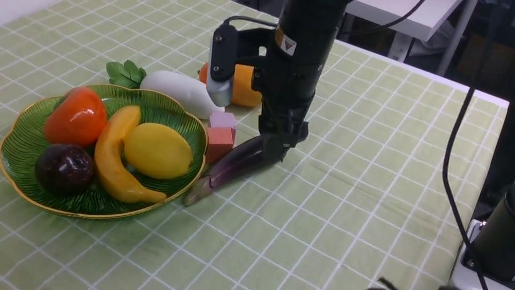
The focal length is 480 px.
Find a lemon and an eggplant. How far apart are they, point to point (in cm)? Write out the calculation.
Lemon: pixel (159, 156), depth: about 56.6 cm
Eggplant: pixel (245, 161), depth: about 59.4 cm
Gap across the image: about 10.2 cm
Depth gap = 59.4 - 56.6 = 2.8 cm
Distance = sqrt(gap across the image^2 + depth gap^2) = sqrt(10.2^2 + 2.8^2) = 10.6 cm
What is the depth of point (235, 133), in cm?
62.7
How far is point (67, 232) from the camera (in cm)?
55.0
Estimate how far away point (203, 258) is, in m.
0.552
